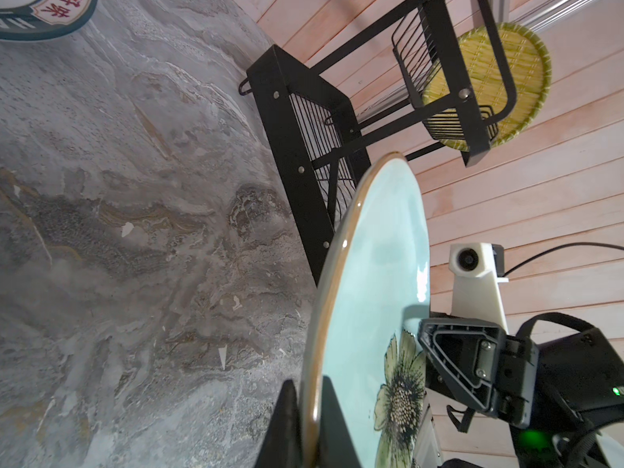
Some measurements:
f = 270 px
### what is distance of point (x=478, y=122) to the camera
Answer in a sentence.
The range from the camera to point (x=478, y=122) is 10 inches.

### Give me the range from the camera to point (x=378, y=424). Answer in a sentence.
The image puts point (x=378, y=424) at a depth of 6 inches.

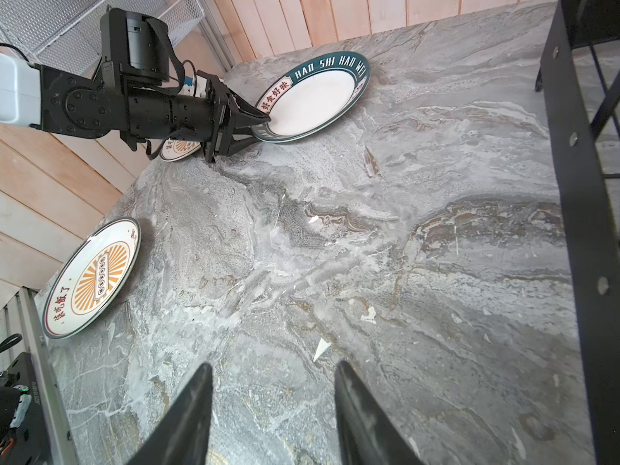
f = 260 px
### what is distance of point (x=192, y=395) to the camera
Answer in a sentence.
The range from the camera to point (x=192, y=395) is 3 inches.

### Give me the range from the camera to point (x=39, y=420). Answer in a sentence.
The image puts point (x=39, y=420) at a depth of 11 inches.

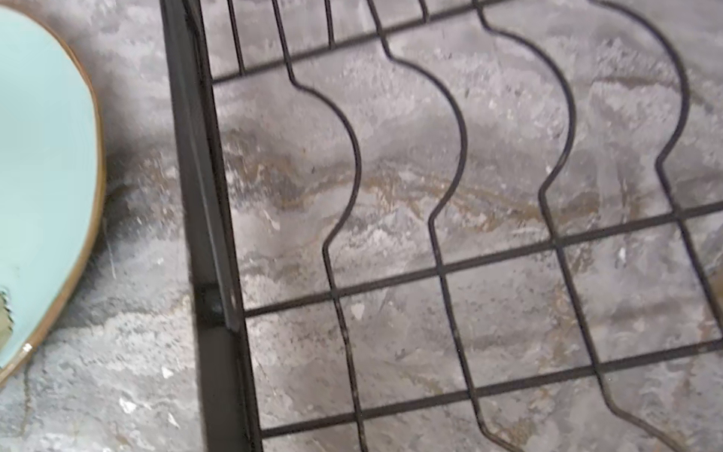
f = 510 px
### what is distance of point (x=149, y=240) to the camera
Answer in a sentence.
The range from the camera to point (x=149, y=240) is 8 inches.

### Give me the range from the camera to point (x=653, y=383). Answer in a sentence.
The image puts point (x=653, y=383) at a depth of 7 inches.

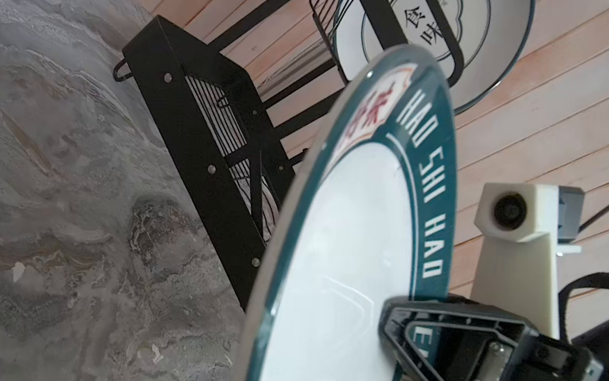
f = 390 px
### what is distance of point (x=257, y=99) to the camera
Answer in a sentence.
The range from the camera to point (x=257, y=99) is 25 inches.

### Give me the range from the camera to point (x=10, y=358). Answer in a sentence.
The image puts point (x=10, y=358) at a depth of 7 inches.

